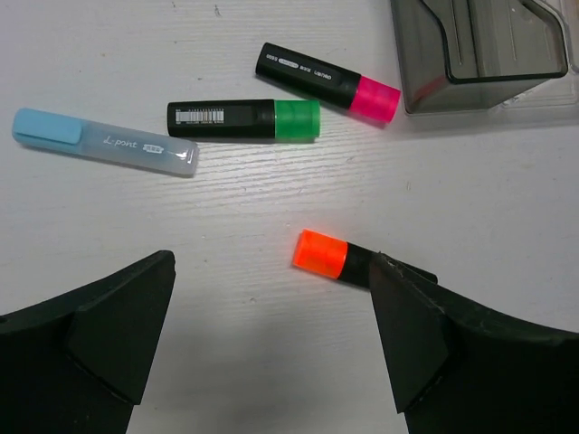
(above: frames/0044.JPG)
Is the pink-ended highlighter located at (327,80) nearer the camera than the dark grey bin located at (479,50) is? no
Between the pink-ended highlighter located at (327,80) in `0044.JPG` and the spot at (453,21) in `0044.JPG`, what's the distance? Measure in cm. 8
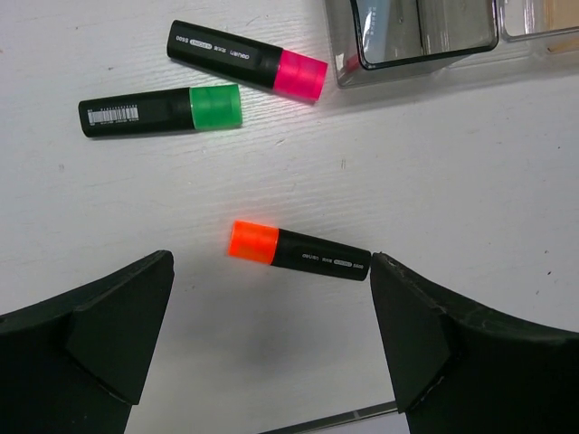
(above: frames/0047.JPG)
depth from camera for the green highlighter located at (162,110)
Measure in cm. 23
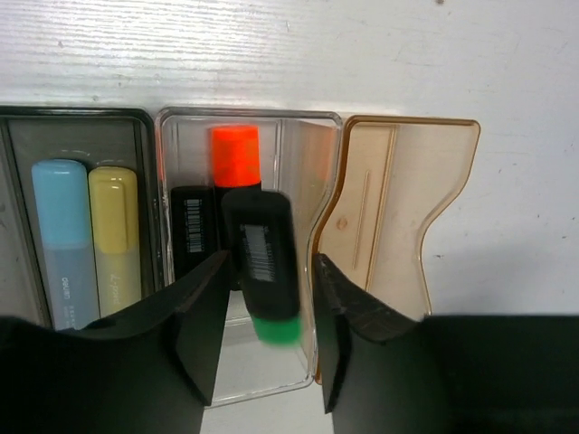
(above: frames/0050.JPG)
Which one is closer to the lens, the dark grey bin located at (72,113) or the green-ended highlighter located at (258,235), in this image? green-ended highlighter
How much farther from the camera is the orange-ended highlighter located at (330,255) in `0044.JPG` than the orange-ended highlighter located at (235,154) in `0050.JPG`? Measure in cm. 5
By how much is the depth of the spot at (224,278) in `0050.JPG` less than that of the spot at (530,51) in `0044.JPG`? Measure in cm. 8
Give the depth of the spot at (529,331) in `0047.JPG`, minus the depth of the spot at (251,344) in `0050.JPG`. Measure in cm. -20
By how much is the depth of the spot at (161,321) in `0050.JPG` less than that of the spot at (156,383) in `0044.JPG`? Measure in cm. 16
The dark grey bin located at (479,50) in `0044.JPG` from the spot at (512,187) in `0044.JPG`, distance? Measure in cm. 12
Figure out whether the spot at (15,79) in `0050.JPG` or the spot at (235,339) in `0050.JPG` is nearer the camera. spot at (15,79) in `0050.JPG`
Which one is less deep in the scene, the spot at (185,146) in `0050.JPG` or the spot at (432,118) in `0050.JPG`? spot at (185,146) in `0050.JPG`
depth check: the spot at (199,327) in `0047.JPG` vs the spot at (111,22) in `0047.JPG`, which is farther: spot at (199,327) in `0047.JPG`
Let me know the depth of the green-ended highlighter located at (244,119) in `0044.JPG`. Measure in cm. 24
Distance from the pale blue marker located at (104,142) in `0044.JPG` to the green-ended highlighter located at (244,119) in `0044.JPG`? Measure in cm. 9
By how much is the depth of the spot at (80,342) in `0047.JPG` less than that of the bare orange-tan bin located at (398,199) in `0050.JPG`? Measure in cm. 18
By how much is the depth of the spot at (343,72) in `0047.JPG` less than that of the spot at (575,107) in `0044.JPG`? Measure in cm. 5
